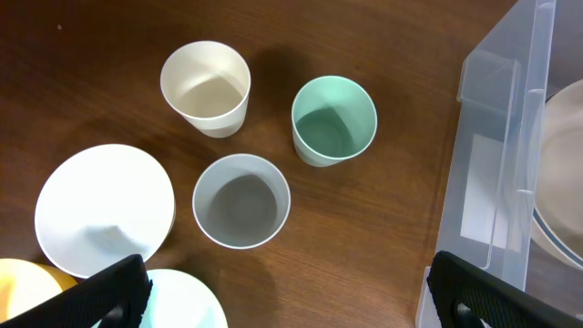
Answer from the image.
TCP lateral offset to the green cup near (332, 108):
Right by 0.044 m.
fingertips to the green cup near (332, 108) along approach axis:
0.243 m.
